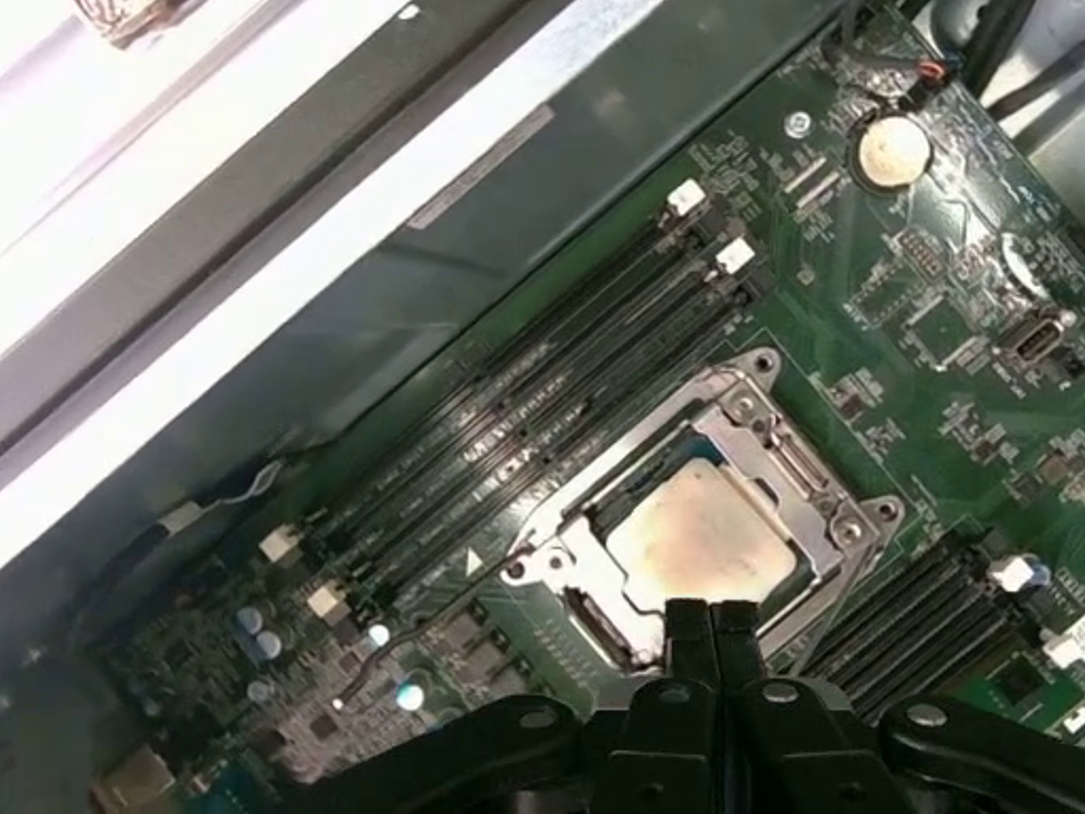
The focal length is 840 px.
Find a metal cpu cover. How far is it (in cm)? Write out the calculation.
Location: (713, 505)
Edges: (590, 635), (813, 449)
Span in the image = √((813 − 590)² + (635 − 449)²) = 290 px
True span ≈ 8.3 cm
Distance = focal length × true span ÷ span in the image = 840 × 8.3 ÷ 290 = 24.0 cm
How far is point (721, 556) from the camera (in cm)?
23.5
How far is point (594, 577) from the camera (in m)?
0.237
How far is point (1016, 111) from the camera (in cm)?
25.6
